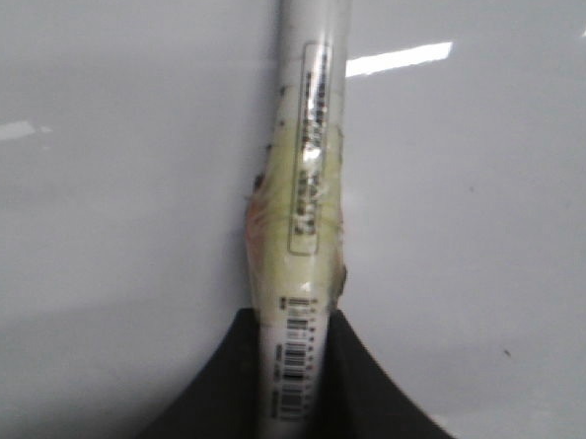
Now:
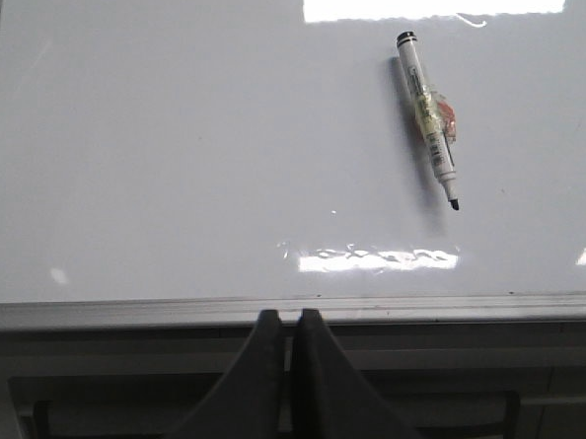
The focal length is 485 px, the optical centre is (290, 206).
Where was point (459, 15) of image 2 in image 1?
out of view
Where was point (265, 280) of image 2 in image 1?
out of view
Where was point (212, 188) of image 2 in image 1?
out of view
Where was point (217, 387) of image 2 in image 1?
on the gripper
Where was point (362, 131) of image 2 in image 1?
[114, 267]
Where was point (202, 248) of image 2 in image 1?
out of view
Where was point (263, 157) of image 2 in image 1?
out of view
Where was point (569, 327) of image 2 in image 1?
out of view
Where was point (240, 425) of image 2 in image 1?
on the gripper
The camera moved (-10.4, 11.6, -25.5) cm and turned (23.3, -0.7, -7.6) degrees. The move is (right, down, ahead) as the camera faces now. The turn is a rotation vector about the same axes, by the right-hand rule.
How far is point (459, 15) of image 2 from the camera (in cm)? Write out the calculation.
Same point in image 1: out of view, so can't triangulate
Depth ≈ 39.2 cm
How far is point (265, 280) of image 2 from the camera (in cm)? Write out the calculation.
Same point in image 1: out of view, so can't triangulate
Depth ≈ 34.5 cm
